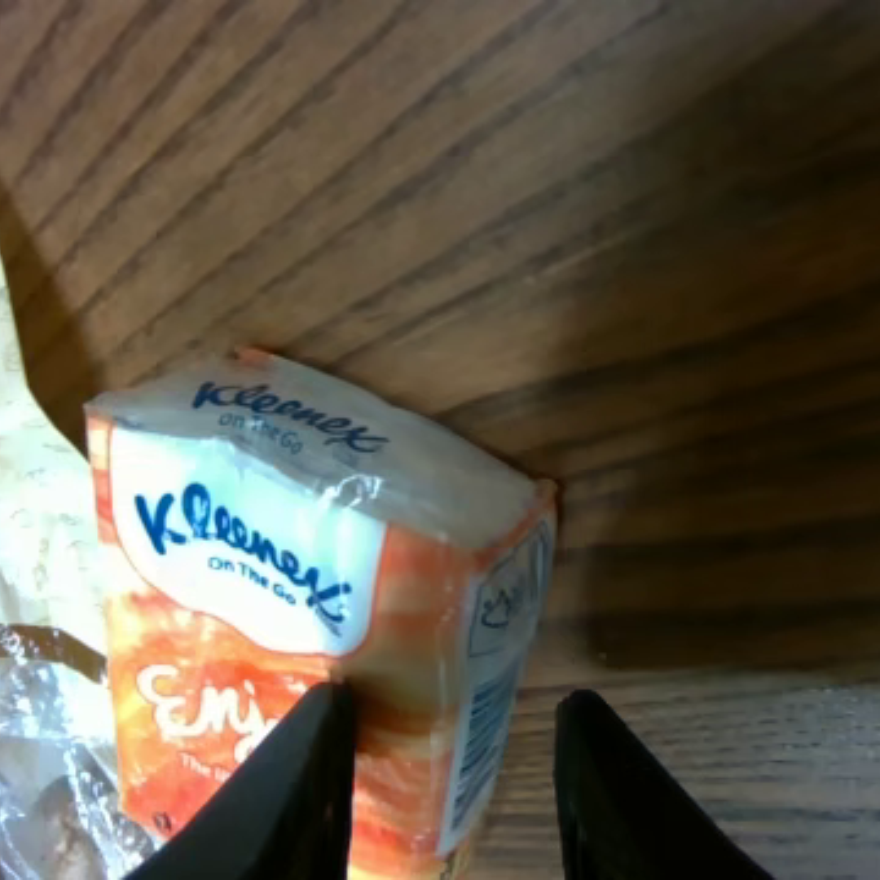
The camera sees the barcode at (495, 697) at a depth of 4 inches.
